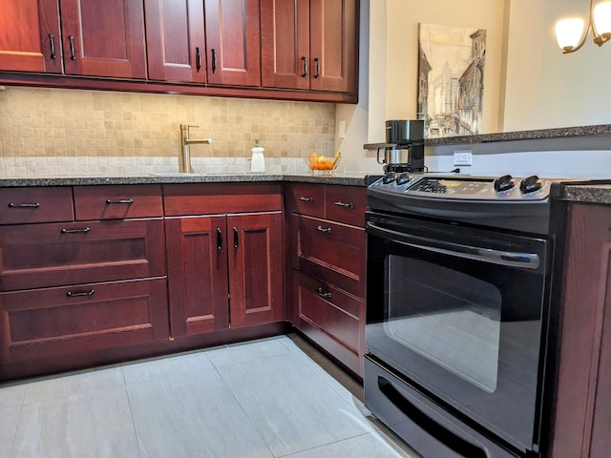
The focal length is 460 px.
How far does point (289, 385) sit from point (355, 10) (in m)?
2.09

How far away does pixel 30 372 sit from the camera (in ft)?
6.83

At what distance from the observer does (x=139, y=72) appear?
230cm

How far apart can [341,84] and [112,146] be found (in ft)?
4.43

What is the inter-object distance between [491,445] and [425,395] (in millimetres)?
252

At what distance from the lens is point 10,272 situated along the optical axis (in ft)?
6.44

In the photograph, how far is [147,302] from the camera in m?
2.20

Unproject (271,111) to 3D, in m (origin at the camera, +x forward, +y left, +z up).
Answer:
(2.89, 0.21, 0.74)

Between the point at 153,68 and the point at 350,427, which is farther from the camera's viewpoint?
the point at 153,68

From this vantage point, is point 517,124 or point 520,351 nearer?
point 520,351

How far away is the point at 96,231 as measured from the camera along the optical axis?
2.06 metres

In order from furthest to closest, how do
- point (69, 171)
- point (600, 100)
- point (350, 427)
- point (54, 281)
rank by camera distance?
point (600, 100), point (69, 171), point (54, 281), point (350, 427)

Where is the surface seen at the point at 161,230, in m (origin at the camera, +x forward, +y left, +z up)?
(2.18, 0.68, -0.01)

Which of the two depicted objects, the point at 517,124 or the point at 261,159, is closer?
the point at 261,159

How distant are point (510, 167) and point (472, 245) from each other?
2.36ft

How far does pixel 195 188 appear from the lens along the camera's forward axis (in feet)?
7.25

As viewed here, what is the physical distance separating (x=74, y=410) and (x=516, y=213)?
174 cm

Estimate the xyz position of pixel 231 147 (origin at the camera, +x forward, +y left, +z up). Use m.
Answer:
(2.81, 0.45, 0.50)

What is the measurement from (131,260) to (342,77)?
1570mm

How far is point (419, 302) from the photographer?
57.4 inches

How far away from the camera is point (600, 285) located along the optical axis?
3.16 feet

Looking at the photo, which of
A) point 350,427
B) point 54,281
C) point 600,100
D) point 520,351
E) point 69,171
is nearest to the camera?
point 520,351

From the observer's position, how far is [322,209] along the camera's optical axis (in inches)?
81.6
